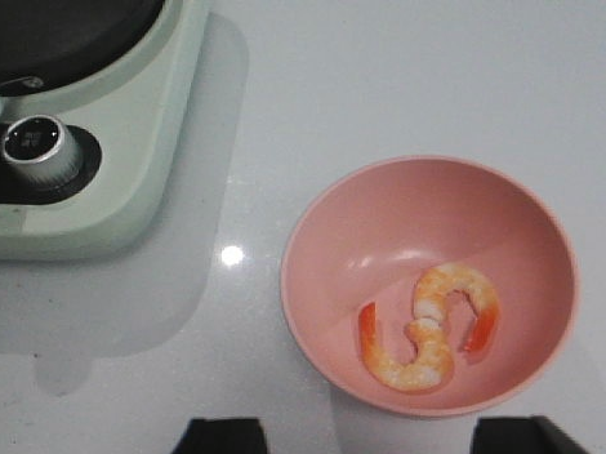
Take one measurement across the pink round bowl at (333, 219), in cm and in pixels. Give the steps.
Real span ≈ 12.9 cm
Edges: (281, 286), (576, 286)
Apparent span = 576 − 281 = 295 px
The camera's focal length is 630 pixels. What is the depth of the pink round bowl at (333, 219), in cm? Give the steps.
Distance from the camera = focal length × real span ÷ apparent span = 630 × 12.9 ÷ 295 = 27.5 cm
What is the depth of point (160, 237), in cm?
37.5
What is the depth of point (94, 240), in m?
0.32
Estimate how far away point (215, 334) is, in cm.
34.3
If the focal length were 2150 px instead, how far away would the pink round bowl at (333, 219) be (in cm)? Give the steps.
Distance from the camera = focal length × real span ÷ apparent span = 2150 × 12.9 ÷ 295 = 94.0 cm
